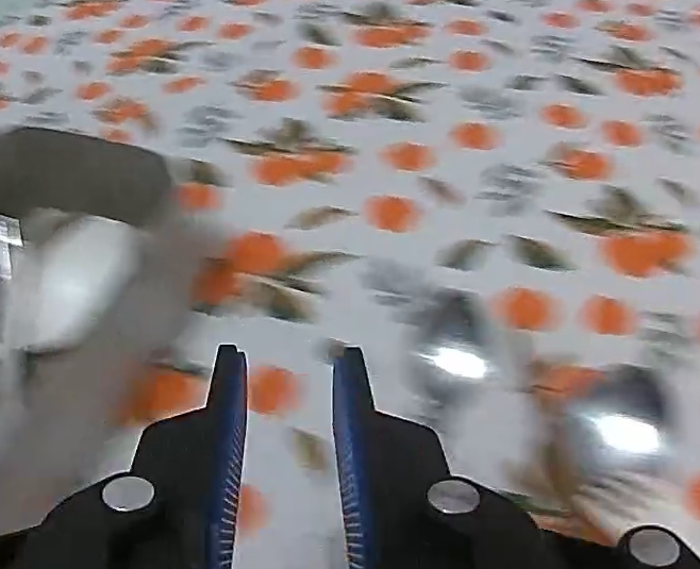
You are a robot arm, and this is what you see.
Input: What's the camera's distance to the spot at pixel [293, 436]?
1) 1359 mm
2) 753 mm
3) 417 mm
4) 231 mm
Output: 4)
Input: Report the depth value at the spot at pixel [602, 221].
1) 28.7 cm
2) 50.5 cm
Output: 1)
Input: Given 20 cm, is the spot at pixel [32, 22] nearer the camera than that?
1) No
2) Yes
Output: 1)
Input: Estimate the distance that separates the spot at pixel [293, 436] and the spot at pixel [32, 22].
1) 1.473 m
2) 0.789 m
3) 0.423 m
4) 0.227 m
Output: 3)
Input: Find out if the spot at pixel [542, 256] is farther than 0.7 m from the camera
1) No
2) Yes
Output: 1)
